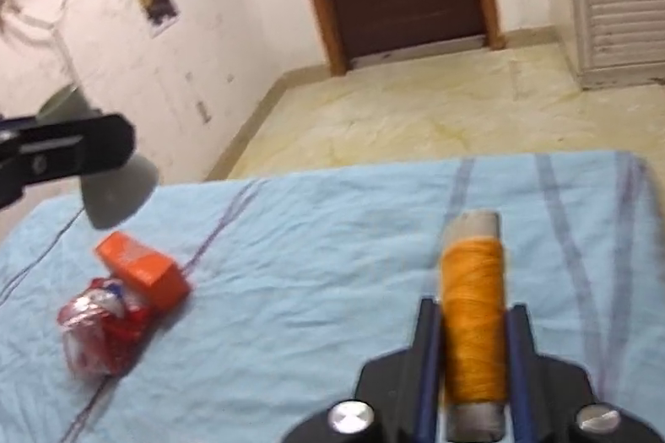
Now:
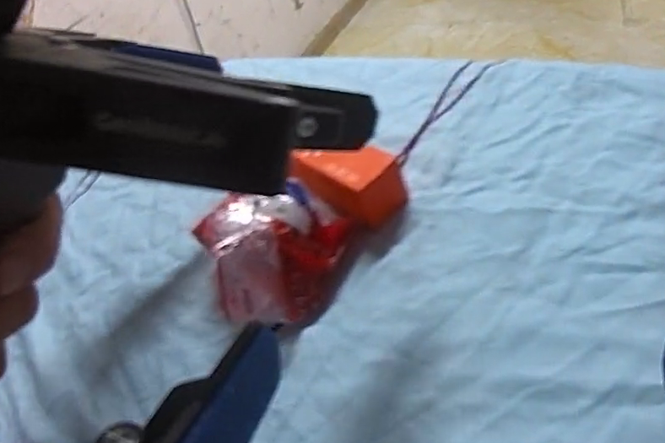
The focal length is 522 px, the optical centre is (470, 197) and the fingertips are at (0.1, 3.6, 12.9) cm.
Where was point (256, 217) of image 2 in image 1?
[89, 306]
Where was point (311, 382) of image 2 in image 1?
[121, 410]
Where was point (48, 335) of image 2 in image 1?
out of view
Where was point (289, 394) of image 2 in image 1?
[109, 418]
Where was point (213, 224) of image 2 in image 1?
[66, 312]
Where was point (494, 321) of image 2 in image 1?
[226, 365]
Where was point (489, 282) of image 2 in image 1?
[227, 340]
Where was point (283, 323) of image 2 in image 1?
[109, 374]
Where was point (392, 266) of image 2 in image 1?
[174, 335]
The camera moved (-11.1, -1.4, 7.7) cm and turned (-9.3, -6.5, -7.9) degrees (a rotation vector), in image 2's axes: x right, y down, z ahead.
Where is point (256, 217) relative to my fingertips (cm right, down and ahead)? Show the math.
Same point in image 1: (89, 306)
Lens distortion: too large to triangulate
Depth ≈ 18.3 cm
Right of the camera ≈ -8.0 cm
Down from the camera ≈ 0.8 cm
Offset = (right, down, depth) - fingertips = (-8.0, 0.8, 18.3) - (0.1, 3.6, 12.9) = (-8.1, -2.8, 5.4) cm
Is that point where the fingertips would close? no
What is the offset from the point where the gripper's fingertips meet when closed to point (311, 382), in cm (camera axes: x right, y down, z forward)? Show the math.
Same point in image 1: (121, 410)
Lens distortion: too large to triangulate
Depth ≈ 16.4 cm
Right of the camera ≈ -5.4 cm
Down from the camera ≈ 6.3 cm
Offset = (right, down, depth) - fingertips = (-5.4, 6.3, 16.4) - (0.1, 3.6, 12.9) = (-5.5, 2.7, 3.5) cm
Is that point where the fingertips would close? no
